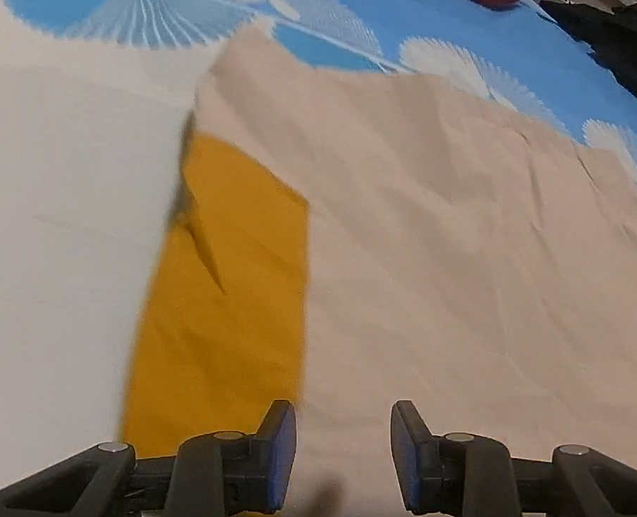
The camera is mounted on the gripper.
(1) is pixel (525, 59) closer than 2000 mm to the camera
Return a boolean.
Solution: true
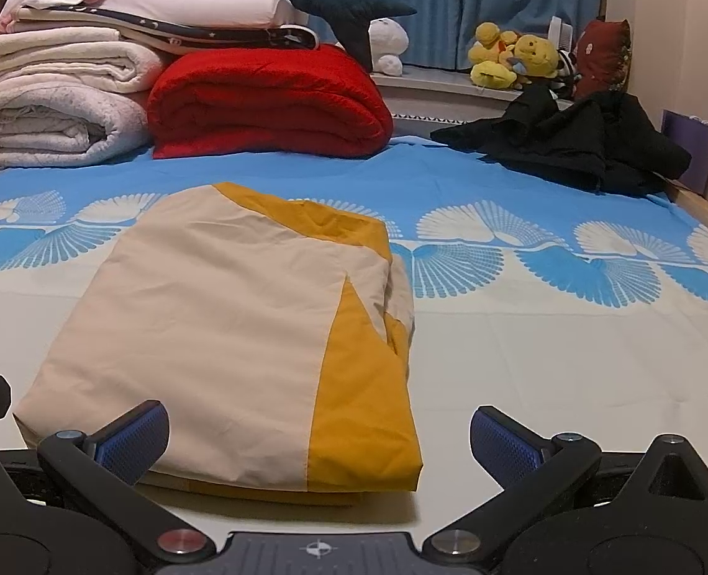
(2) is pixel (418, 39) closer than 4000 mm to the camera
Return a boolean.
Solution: true
